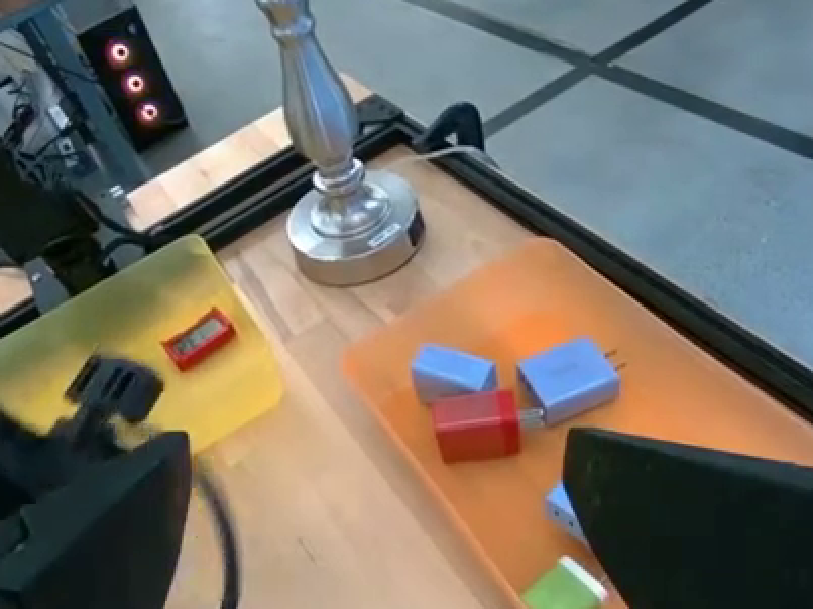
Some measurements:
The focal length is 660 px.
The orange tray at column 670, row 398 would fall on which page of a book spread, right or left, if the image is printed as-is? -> right
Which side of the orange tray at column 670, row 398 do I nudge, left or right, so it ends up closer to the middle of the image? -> right
